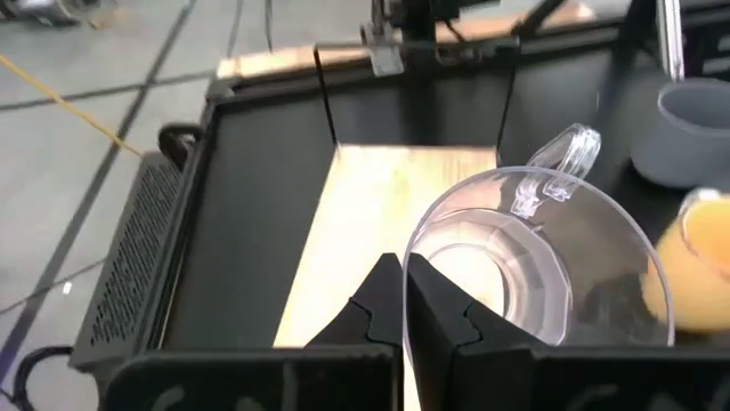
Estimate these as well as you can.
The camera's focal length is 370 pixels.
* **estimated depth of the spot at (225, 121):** 64 cm.
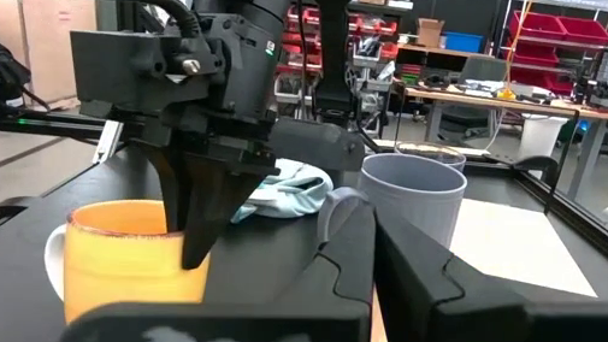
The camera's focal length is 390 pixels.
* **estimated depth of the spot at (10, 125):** 70 cm.
